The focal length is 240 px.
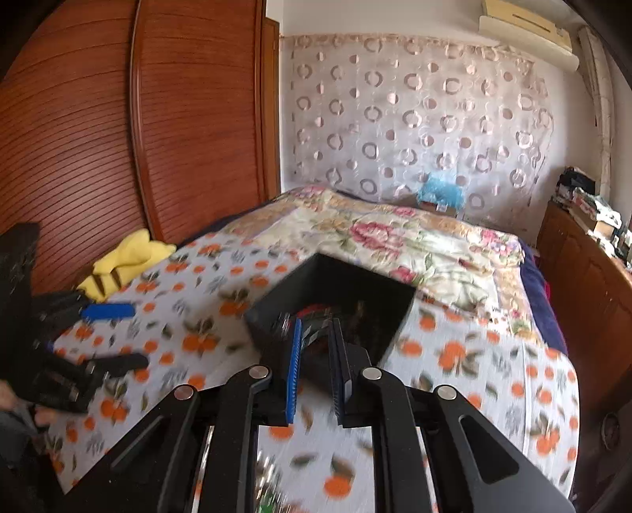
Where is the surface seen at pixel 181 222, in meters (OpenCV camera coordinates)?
(-0.569, -0.186, 0.919)

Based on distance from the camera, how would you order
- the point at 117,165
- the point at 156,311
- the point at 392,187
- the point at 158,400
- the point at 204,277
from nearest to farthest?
the point at 158,400, the point at 156,311, the point at 204,277, the point at 117,165, the point at 392,187

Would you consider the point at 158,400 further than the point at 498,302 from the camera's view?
No

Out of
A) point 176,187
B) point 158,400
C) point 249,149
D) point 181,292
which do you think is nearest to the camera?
point 158,400

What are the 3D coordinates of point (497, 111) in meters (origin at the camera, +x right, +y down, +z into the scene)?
(1.364, -1.159, 1.145)

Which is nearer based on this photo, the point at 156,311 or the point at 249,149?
the point at 156,311

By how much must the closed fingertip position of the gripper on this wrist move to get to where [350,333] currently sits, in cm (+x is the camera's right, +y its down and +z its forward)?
(3.4, 3.0, 10.2)

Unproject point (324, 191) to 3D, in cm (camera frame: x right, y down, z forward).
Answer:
(6.1, -45.5, 142.7)

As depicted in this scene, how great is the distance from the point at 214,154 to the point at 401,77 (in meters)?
1.529

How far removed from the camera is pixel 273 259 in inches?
15.00

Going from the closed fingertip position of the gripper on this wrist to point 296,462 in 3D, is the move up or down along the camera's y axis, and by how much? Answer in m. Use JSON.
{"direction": "down", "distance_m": 0.121}

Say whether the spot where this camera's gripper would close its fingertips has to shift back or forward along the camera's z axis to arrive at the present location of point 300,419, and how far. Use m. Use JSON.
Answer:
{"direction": "forward", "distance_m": 0.052}

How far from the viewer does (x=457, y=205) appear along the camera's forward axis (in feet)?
5.261

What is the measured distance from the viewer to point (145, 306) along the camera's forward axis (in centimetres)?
29.0

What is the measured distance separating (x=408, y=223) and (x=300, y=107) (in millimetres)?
1512

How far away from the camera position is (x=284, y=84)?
69.79 inches

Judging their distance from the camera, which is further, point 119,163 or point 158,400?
point 119,163

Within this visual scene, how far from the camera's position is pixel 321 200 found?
1350 millimetres

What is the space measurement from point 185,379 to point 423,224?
1.225m

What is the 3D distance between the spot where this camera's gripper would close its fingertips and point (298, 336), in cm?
2.7

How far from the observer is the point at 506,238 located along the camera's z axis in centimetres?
102.3

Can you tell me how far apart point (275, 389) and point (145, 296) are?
0.341 metres

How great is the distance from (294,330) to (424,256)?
0.931 metres

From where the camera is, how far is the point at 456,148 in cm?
149.4

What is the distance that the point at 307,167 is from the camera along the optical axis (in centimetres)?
214.8

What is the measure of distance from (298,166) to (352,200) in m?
1.039

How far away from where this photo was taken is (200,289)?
323mm
